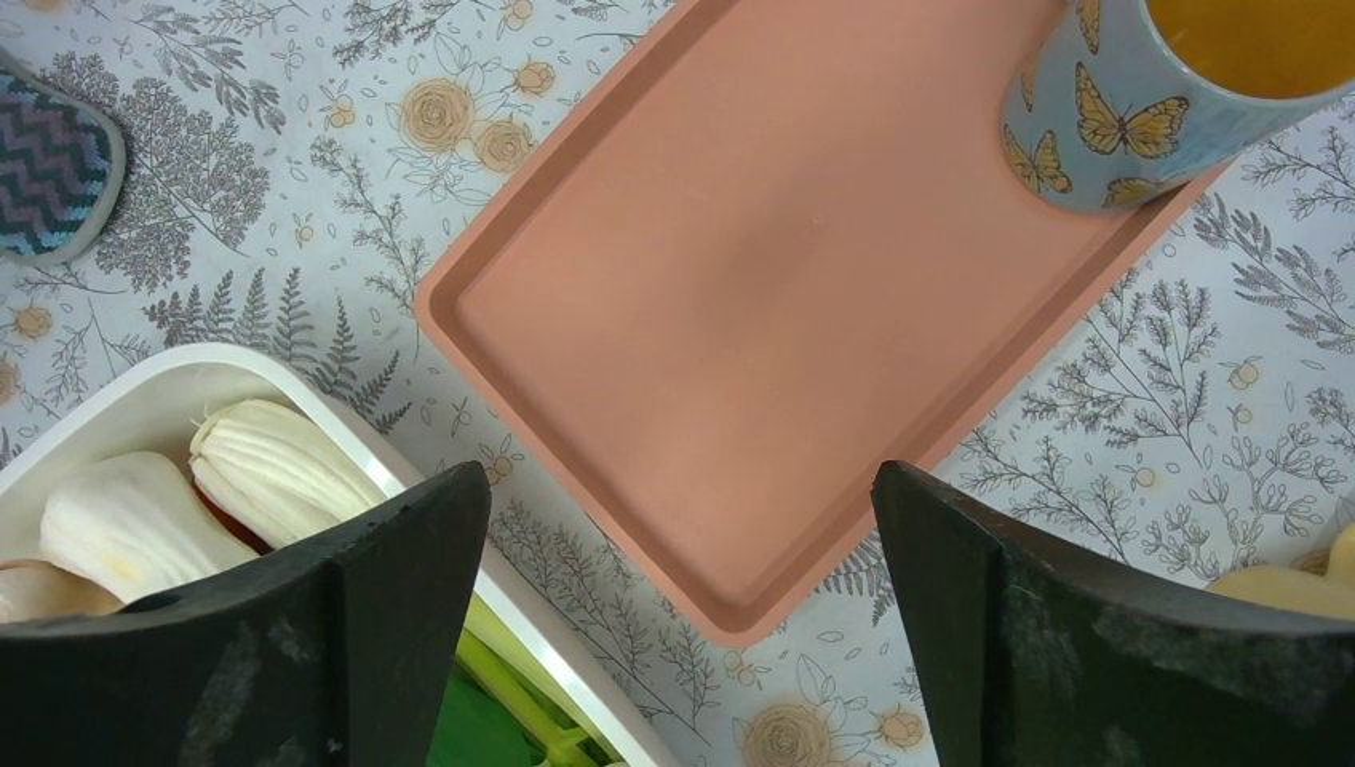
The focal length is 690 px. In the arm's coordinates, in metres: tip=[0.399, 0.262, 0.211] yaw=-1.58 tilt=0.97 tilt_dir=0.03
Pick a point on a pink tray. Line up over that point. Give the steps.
Pink tray: at (767, 320)
Going straight down, the gripper lands at: (708, 465)
Offset right in the image: about 0.028 m
Offset up in the image: about 0.069 m
Image right, in the arm's axes = (cos(yaw), sin(yaw)) = (cos(-1.58), sin(-1.58)) = (-0.009, -1.000)
Image up, in the arm's axes = (-sin(yaw), cos(yaw)) = (1.000, -0.009)
Move = offset right * image right + offset up * image up = 0.028 * (-0.009, -1.000) + 0.069 * (1.000, -0.009) = (0.069, -0.029) m
Target = tip + move = (0.399, 0.262) + (0.069, -0.029) = (0.468, 0.233) m
Distance to move = sqrt(0.069^2 + (-0.029)^2) = 0.075 m
Lined up before moving (within 0.02 m)? 0.075 >= 0.02, so no
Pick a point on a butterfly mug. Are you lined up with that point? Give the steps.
Butterfly mug: at (1151, 96)
Going straight down, the gripper lands at: (708, 465)
Offset right in the image: about 0.149 m
Offset up in the image: about 0.119 m
Image right, in the arm's axes = (cos(yaw), sin(yaw)) = (cos(-1.58), sin(-1.58)) = (-0.009, -1.000)
Image up, in the arm's axes = (-sin(yaw), cos(yaw)) = (1.000, -0.009)
Move = offset right * image right + offset up * image up = 0.149 * (-0.009, -1.000) + 0.119 * (1.000, -0.009) = (0.118, -0.150) m
Target = tip + move = (0.399, 0.262) + (0.118, -0.150) = (0.517, 0.112) m
Distance to move = sqrt(0.118^2 + (-0.150)^2) = 0.191 m
Lined up (within 0.02 m)? 0.191 >= 0.02, so no
